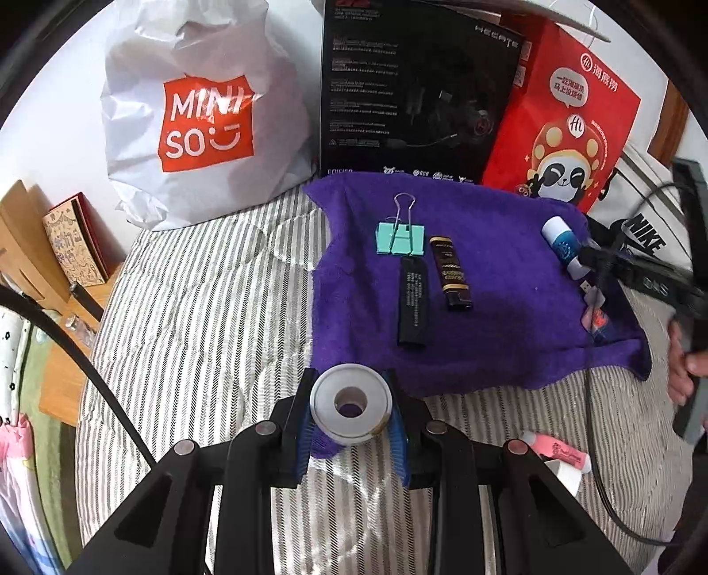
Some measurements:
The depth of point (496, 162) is 10.6 in.
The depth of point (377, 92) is 8.2 in.
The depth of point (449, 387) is 6.0 in.
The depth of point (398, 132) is 9.8 in.
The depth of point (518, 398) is 6.7 in.
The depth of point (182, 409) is 6.2 in.
